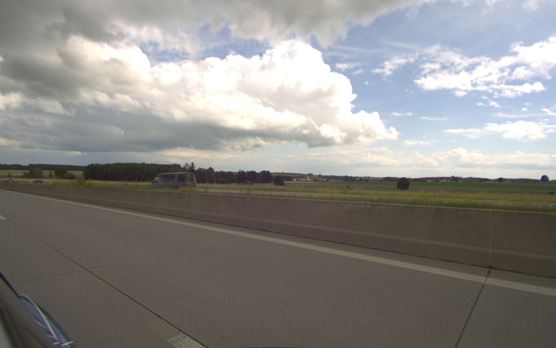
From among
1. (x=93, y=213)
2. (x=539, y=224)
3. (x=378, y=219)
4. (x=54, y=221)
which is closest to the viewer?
(x=539, y=224)

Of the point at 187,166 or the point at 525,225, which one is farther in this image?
the point at 187,166

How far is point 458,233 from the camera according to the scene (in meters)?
5.00

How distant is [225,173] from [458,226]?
51.6ft

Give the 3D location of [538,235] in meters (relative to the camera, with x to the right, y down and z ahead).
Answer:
(3.98, 0.92, 4.34)

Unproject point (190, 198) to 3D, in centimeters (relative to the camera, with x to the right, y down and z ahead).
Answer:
(-305, 92, 1058)

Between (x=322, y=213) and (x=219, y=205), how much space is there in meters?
3.93

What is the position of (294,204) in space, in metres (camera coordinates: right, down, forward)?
(0.52, 0.79, 7.44)

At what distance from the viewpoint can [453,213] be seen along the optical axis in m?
5.07

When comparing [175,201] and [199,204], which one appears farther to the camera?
[175,201]

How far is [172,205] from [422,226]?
9050 millimetres

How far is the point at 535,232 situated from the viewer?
4.40 metres

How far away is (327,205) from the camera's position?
6.78m

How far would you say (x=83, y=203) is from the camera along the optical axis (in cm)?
1765

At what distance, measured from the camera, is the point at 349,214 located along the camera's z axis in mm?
6388

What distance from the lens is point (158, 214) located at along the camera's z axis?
1175 cm

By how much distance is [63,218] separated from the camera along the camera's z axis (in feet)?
35.2

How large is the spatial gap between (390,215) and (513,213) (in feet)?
6.30

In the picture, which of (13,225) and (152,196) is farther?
(152,196)

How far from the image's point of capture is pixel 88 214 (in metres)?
11.9

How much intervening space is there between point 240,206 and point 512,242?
6377 mm

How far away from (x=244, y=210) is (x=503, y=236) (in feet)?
19.8

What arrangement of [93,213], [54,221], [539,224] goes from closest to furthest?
[539,224] < [54,221] < [93,213]
